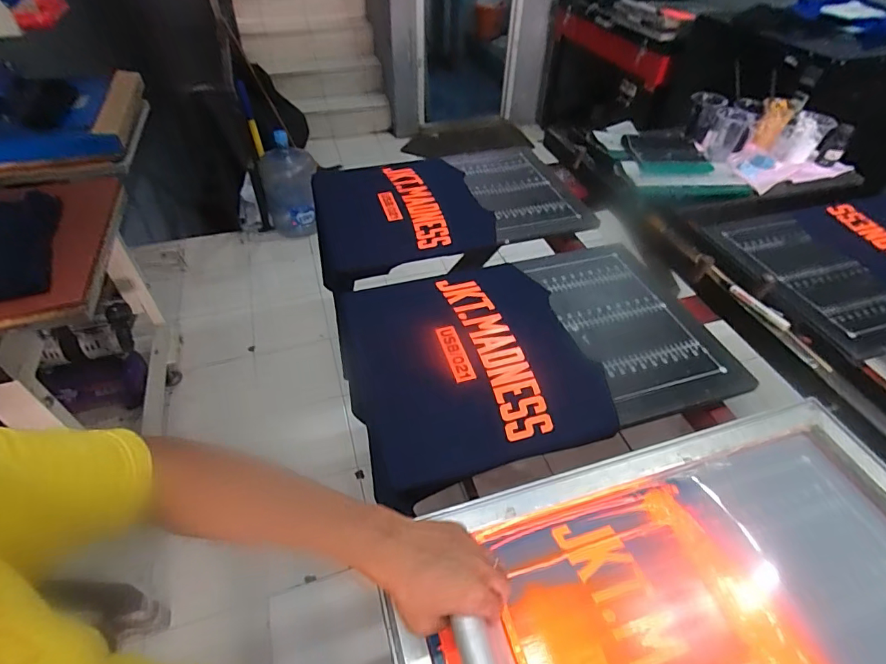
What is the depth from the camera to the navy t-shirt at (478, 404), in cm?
76.7
